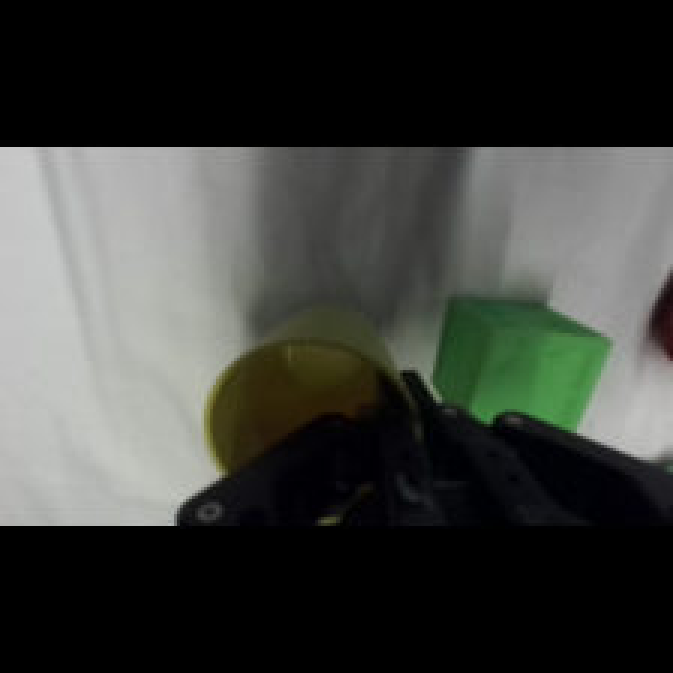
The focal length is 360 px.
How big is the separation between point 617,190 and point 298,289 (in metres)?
0.170

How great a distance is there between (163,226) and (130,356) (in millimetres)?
77

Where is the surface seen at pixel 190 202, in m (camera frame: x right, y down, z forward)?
(-0.072, -0.068, 0.179)

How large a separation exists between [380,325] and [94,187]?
6.24 inches

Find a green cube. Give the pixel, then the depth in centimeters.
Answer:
(518,362), 16.2 centimeters

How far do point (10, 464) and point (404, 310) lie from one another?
0.868ft

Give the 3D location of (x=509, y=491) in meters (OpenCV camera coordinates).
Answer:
(0.036, 0.032, 0.077)

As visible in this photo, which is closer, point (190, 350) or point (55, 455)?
point (190, 350)

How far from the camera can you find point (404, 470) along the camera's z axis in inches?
3.32

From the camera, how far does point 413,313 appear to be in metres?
0.204

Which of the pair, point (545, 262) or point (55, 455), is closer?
point (545, 262)

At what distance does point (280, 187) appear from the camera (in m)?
0.178

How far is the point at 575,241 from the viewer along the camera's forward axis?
193mm

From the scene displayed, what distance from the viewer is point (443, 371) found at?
0.202 metres

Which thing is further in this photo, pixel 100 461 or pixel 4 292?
pixel 100 461

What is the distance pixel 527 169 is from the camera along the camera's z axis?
7.05 inches

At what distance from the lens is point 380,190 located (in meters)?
0.180

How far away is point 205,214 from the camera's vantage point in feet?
0.595

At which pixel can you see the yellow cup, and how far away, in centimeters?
(292, 395), 19.0 centimeters
